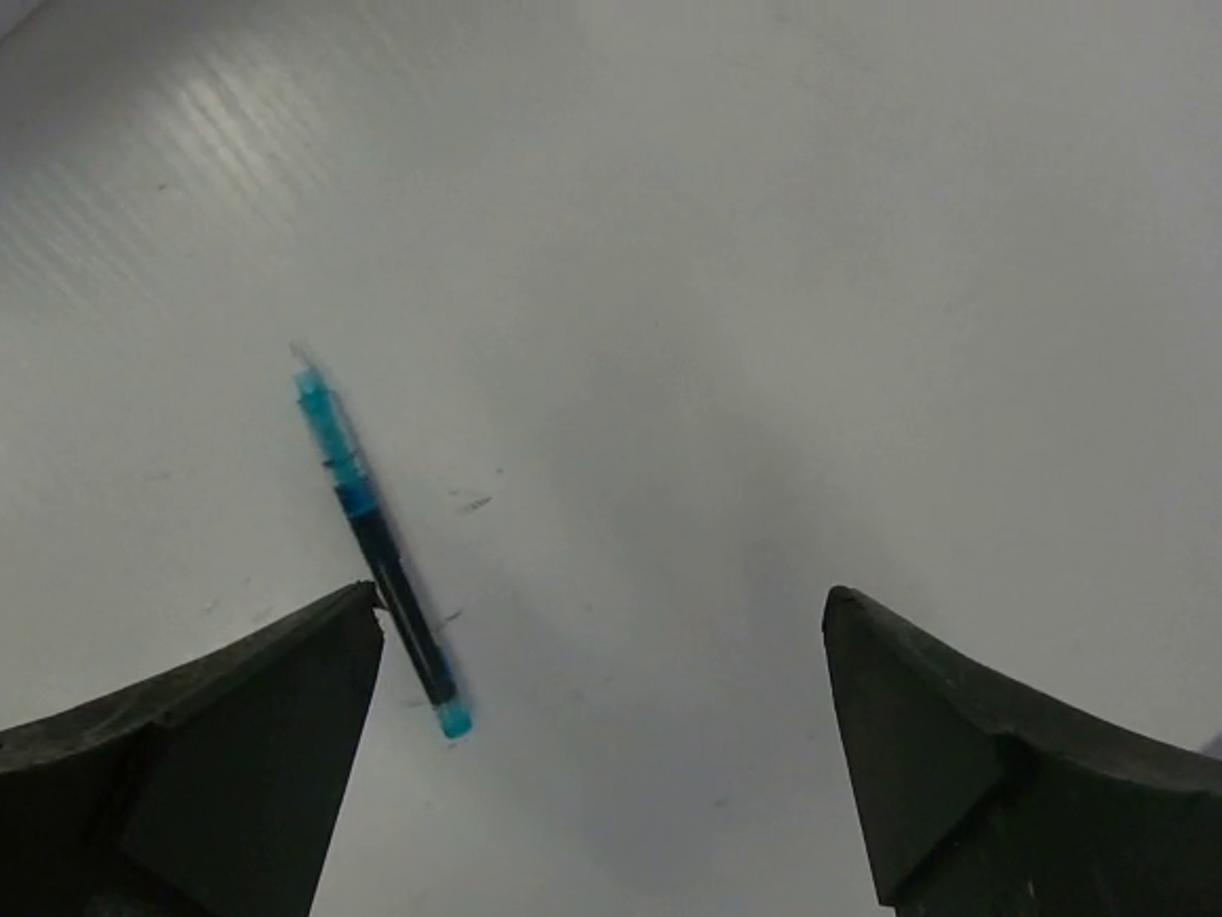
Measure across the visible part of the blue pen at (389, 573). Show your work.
True size ≈ 12.6 cm
Edge pixels: (295, 345), (458, 737)
Size in pixels = √((458 - 295)² + (737 - 345)²) = 425 px
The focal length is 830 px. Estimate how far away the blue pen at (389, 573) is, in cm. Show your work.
Depth = focal length · true size / size in pixels = 830 · 12.6 / 425 = 24.6 cm
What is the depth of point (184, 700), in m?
0.091
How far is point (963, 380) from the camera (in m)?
0.268
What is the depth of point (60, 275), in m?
0.195
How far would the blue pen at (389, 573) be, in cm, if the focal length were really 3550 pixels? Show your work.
Depth = focal length · true size / size in pixels = 3550 · 12.6 / 425 = 105.2 cm
